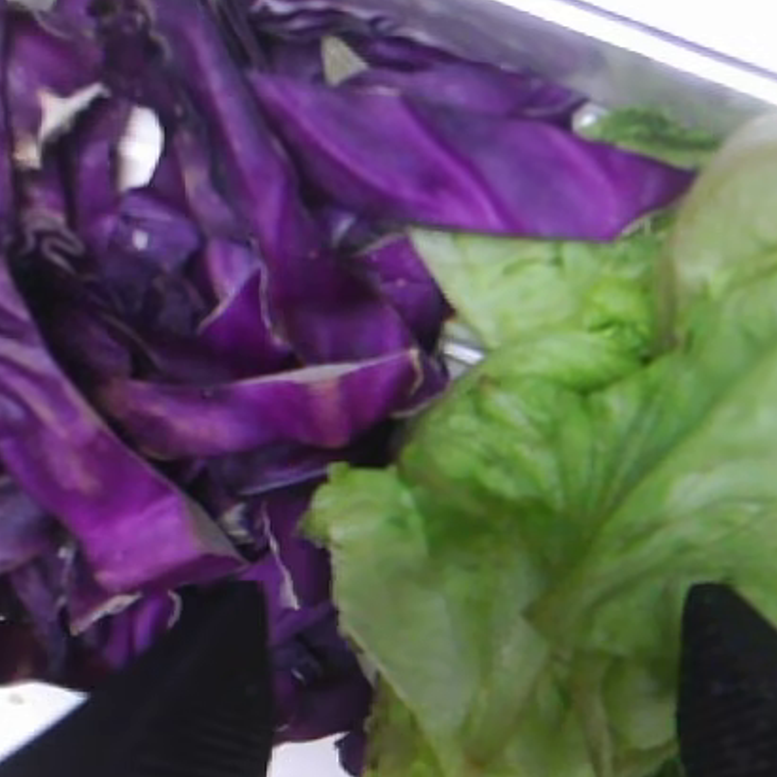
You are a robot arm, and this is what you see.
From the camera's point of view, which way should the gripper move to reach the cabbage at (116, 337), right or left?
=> Left
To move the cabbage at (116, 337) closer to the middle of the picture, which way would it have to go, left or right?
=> Right
